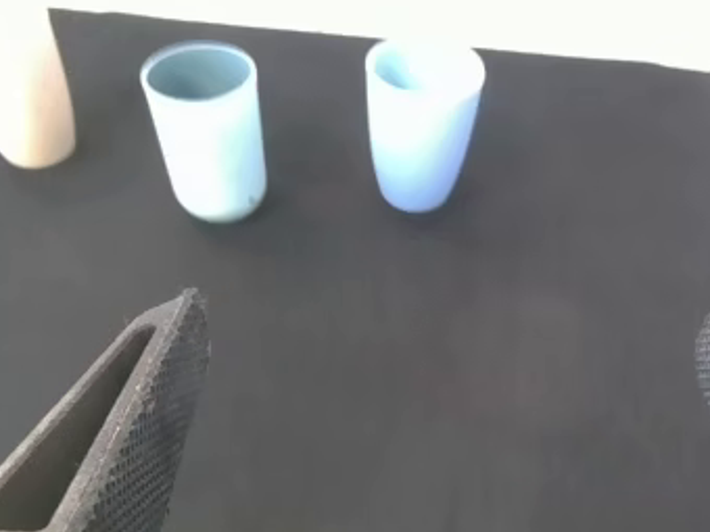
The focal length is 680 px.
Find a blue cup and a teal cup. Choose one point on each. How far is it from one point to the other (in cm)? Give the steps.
Blue cup: pixel (422, 124), depth ≈ 43.7 cm
Teal cup: pixel (205, 130), depth ≈ 42.2 cm
Offset in the image plane ≈ 13.6 cm
Depth offset = 43.7 - 42.2 = 1.5 cm
Distance = sqrt(offset in the image plane^2 + depth offset^2) = sqrt(13.6^2 + 1.5^2) = 13.7 cm
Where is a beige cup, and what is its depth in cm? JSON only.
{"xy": [3, 78], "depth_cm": 44.9}
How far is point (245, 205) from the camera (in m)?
0.48
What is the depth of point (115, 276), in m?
0.46
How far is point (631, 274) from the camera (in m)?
0.48
